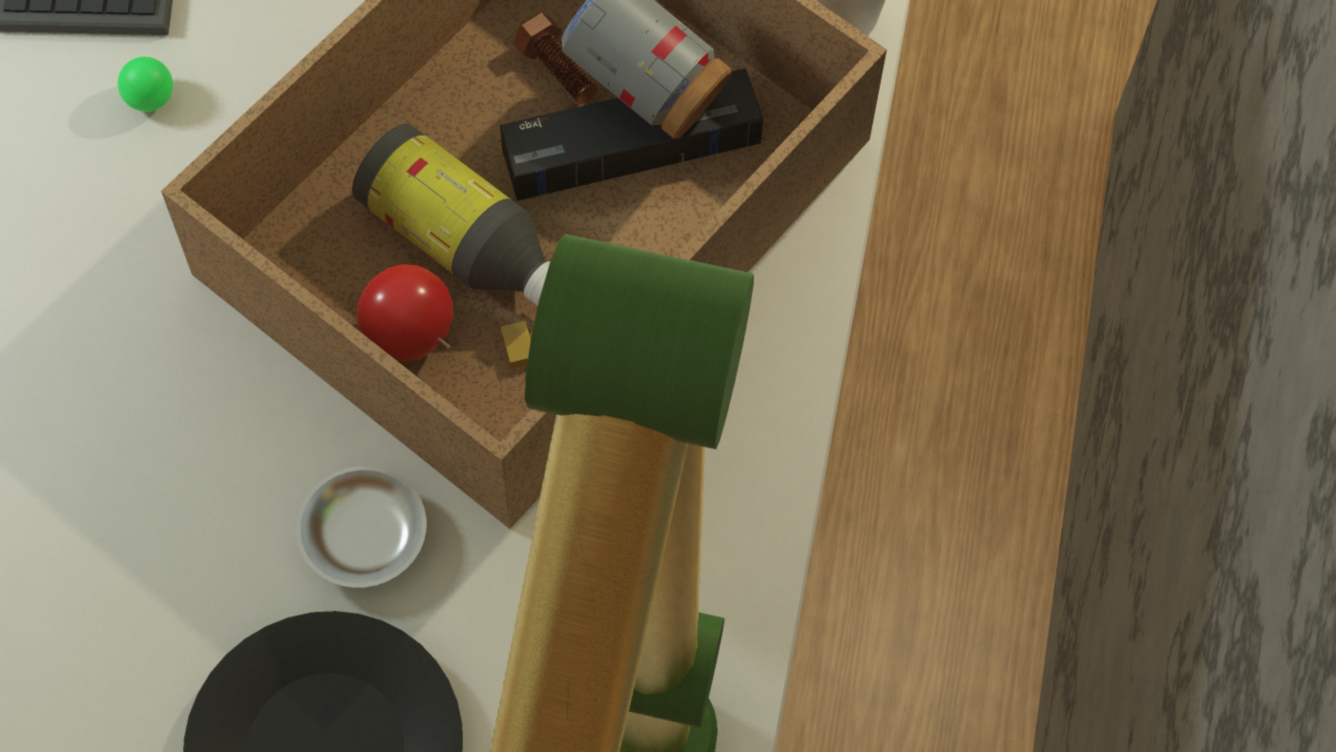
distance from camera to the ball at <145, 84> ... 5.4 ft
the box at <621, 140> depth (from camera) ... 5.3 ft
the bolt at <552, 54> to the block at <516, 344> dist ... 0.8 ft
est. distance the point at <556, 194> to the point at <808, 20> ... 0.7 ft
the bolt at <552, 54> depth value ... 5.5 ft
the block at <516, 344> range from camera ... 5.2 ft
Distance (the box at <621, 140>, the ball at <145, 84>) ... 1.1 ft
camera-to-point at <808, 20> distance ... 5.2 ft
